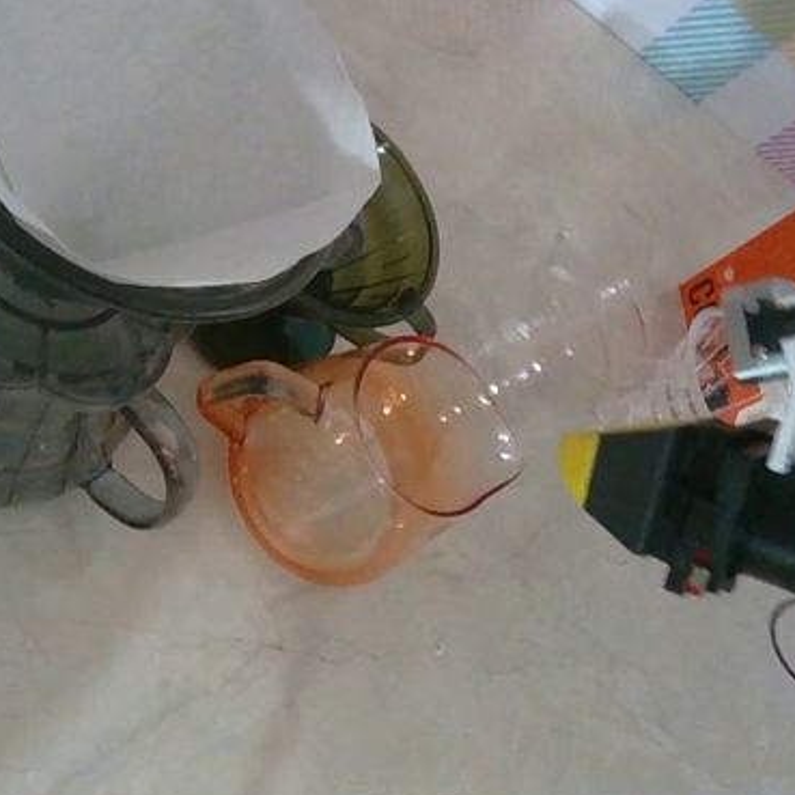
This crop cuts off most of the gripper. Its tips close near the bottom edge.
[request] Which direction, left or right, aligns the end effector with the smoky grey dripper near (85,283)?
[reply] left
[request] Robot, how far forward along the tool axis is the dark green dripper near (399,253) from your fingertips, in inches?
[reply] 12.1 inches
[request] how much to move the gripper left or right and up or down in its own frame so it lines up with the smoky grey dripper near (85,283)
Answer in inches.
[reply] left 2.5 inches, up 1.1 inches
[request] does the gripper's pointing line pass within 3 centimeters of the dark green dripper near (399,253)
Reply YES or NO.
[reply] YES
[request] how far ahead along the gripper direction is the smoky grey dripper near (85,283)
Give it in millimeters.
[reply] 102 millimeters
